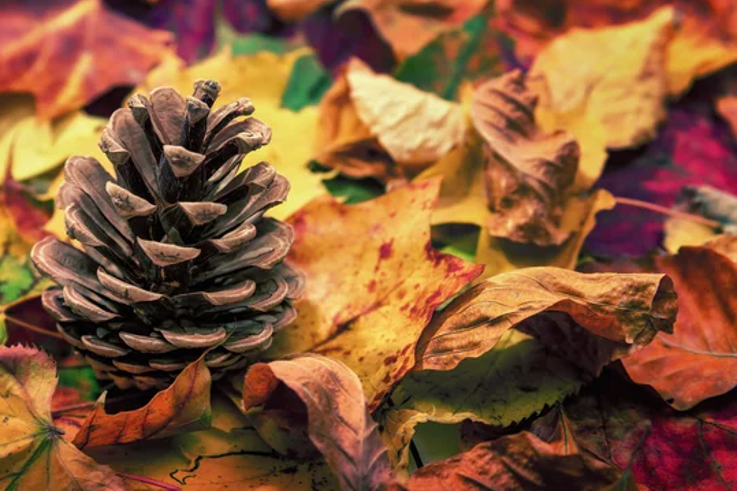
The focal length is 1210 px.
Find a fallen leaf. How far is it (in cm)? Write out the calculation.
Pixel: (550, 292)
Edges: (424, 330), (676, 302)
Apparent size = √((676 - 424)² + (330 - 302)²) = 254 px
Physical size ≈ 6.1 cm
Distance = focal length × physical size / apparent size = 1210 × 6.1 / 254 = 29.1 cm
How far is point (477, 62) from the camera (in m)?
0.417
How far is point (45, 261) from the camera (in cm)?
29.4
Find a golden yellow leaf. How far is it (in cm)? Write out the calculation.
Pixel: (610, 75)
Edges: (531, 82), (665, 70)
Apparent size = √((665 - 531)² + (82 - 70)²) = 135 px
Physical size ≈ 4.5 cm
Distance = focal length × physical size / apparent size = 1210 × 4.5 / 135 = 40.3 cm
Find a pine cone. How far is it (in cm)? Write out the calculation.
Pixel: (171, 242)
Edges: (141, 387), (204, 81)
Apparent size = √((204 - 141)² + (387 - 81)²) = 312 px
Physical size ≈ 7.6 cm
Distance = focal length × physical size / apparent size = 1210 × 7.6 / 312 = 29.5 cm
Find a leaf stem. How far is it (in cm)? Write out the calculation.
Pixel: (666, 211)
Edges: (614, 197), (719, 224)
Apparent size = √((719 - 614)² + (224 - 197)²) = 108 px
Physical size ≈ 3.2 cm
Distance = focal length × physical size / apparent size = 1210 × 3.2 / 108 = 35.9 cm
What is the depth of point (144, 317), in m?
0.297
